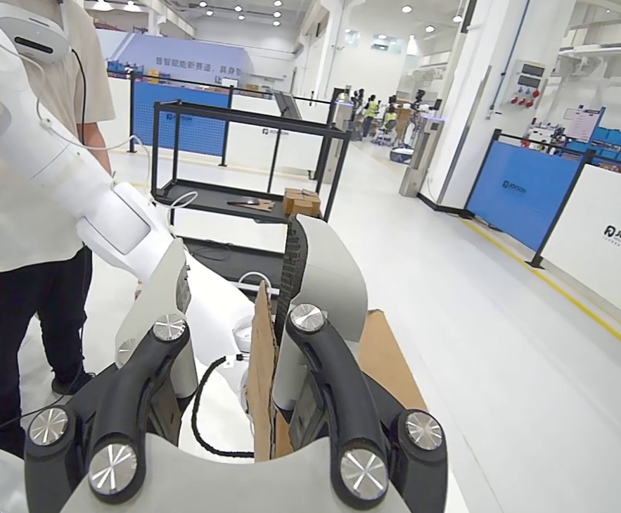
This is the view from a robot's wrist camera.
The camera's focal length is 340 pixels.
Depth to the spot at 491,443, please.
5.0 ft.
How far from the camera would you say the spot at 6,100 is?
1.1 ft.
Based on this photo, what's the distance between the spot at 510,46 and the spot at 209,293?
14.9 ft.
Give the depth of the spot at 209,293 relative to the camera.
1.4 ft.
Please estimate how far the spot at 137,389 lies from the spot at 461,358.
7.1 ft.
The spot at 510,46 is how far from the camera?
12.1 ft.
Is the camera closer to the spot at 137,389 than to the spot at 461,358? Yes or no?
Yes.
